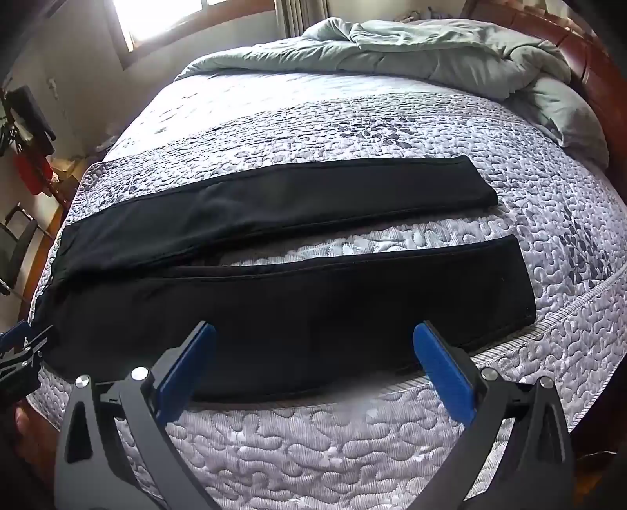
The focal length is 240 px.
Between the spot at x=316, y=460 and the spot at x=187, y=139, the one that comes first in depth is the spot at x=316, y=460.
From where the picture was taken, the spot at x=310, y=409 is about 19.3 centimeters away.
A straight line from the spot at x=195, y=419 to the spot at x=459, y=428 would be 26.6 centimeters long.
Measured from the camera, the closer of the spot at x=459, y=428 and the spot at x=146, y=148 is the spot at x=459, y=428.
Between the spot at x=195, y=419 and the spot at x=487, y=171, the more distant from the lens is the spot at x=487, y=171.
